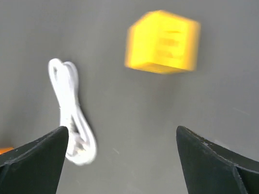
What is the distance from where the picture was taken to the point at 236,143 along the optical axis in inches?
10.20

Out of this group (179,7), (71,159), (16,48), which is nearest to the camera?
(179,7)

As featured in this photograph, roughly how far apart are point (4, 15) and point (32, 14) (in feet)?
0.26

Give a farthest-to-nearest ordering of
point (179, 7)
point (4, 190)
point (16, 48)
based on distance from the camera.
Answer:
point (16, 48)
point (179, 7)
point (4, 190)

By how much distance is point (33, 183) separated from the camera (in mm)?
89

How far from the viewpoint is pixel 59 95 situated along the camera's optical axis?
13.31 inches

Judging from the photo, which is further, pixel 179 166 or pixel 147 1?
pixel 147 1

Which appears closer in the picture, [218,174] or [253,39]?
[218,174]

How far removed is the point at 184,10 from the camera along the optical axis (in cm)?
29.4

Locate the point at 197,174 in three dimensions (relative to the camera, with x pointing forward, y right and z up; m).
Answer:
(0.106, 0.039, -0.044)

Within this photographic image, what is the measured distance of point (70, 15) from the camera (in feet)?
1.18

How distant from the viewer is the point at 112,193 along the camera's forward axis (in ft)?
1.02

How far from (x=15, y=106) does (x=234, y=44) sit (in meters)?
0.41

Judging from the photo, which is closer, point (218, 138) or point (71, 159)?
point (218, 138)

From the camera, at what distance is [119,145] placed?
12.28 inches

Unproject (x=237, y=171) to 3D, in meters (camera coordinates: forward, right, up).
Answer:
(0.069, 0.040, -0.028)

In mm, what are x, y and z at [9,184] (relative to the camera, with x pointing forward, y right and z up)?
(70, -46, -34)

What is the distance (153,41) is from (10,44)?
0.34m

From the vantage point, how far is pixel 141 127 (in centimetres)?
30.2

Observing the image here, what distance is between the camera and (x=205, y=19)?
28.3cm

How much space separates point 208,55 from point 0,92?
41.9cm

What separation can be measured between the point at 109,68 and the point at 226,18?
0.633 ft

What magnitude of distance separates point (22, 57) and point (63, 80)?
13.3cm
